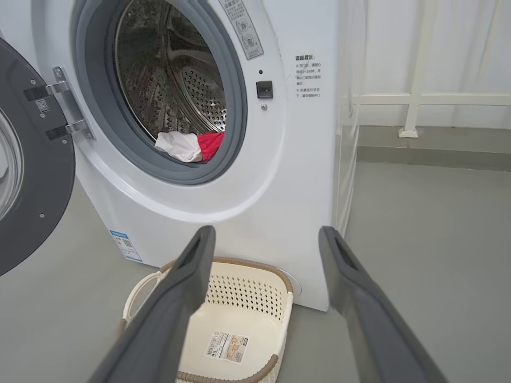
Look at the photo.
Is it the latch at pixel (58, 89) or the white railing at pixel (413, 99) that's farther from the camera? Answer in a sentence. Of the latch at pixel (58, 89) and the white railing at pixel (413, 99), the one with the larger depth is the white railing.
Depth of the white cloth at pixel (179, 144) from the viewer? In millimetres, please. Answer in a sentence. The white cloth at pixel (179, 144) appears at a camera distance of 568 mm.
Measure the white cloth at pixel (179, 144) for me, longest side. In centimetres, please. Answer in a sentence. Lengthwise, the white cloth at pixel (179, 144) comes in at around 10.3 cm.
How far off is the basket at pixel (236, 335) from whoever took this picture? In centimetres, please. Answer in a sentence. From the viewpoint of this photo, the basket at pixel (236, 335) is 57.6 cm away.
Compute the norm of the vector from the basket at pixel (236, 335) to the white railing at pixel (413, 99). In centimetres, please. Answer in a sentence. The Euclidean distance from the basket at pixel (236, 335) to the white railing at pixel (413, 99) measures 117.0 cm.
